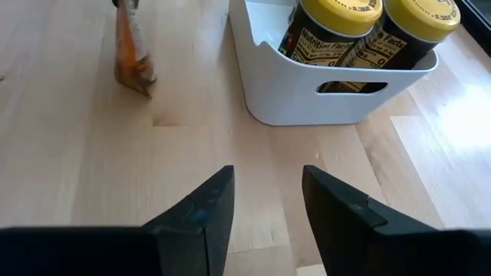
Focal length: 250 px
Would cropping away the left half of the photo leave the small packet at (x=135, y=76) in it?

no

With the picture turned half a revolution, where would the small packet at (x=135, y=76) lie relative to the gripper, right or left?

right

